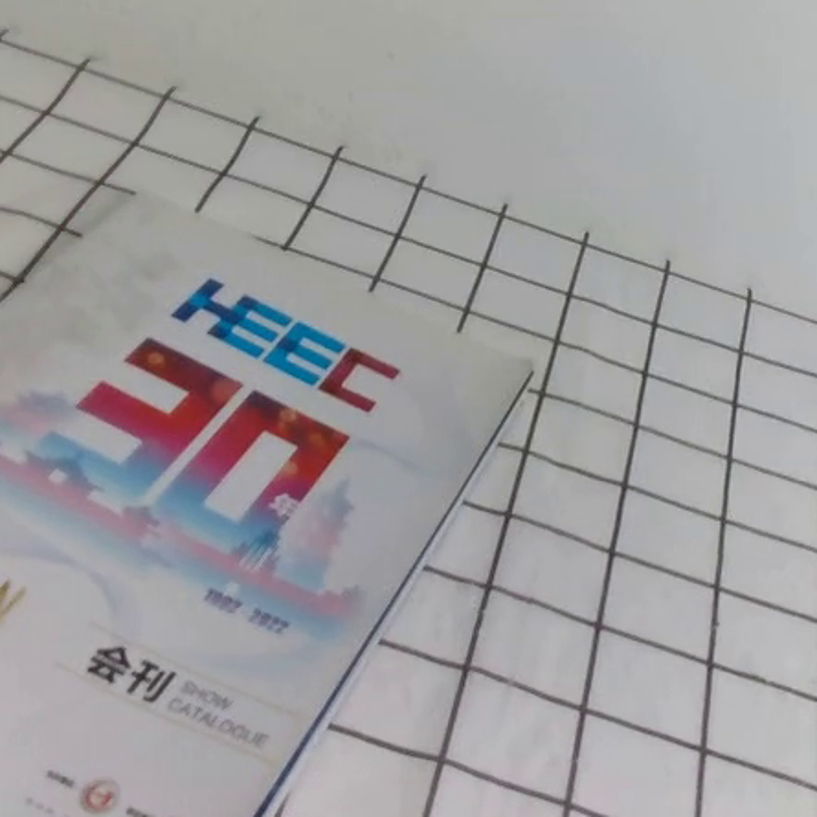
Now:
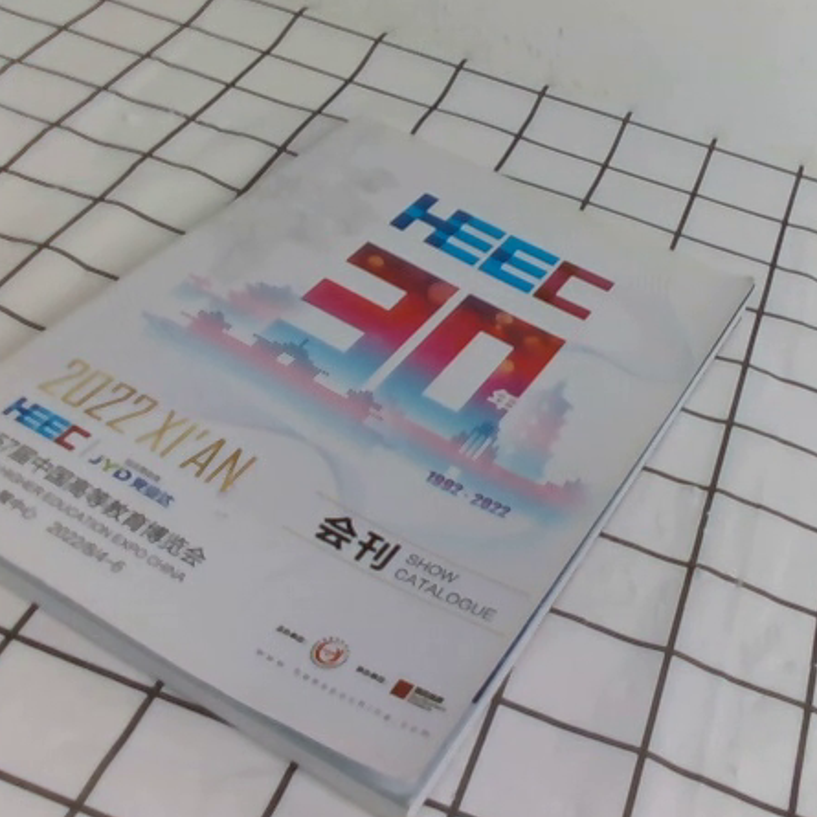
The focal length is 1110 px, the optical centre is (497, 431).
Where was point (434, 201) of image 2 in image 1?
[218, 286]
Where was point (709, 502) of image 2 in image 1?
[485, 599]
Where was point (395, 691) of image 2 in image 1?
out of view
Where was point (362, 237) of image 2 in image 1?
[142, 333]
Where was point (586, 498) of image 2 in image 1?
[364, 606]
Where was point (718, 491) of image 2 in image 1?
[494, 587]
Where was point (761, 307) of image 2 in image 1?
[542, 388]
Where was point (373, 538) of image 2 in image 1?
[147, 668]
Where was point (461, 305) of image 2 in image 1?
[245, 403]
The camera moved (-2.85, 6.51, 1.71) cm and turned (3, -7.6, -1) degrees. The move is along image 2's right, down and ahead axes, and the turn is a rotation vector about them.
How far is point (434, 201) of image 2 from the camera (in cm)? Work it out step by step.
Match in image 1: (218, 286)
Lens distortion: small
Corrected for the turn = (218, 286) rotated by (-3, 7.6, 1) degrees = (373, 344)
Shift in y = 344 − 201 = 143 px
Pixels from centre = 344 − 431 = -87 px
Depth = (focal length × move down − pixels from centre × move ahead) / shift = (1110 × 6.51 − (-87) × 1.71) / 143 = (7226.1 − (-148.77)) / 143 = 7374.87 / 143 = 51.6 cm
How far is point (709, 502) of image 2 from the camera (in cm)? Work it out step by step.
Match in image 1: (485, 599)
Lens distortion: small
Corrected for the turn = (485, 599) rotated by (-3, 7.6, 1) degrees = (630, 662)
Shift in y = 662 − 502 = 160 px
Pixels from centre = 662 − 431 = 231 px
Depth = (focal length × move down − pixels from centre × move ahead) / shift = (1110 × 6.51 − 231 × 1.71) / 160 = (7226.1 − 395.01) / 160 = 6831.09 / 160 = 42.7 cm
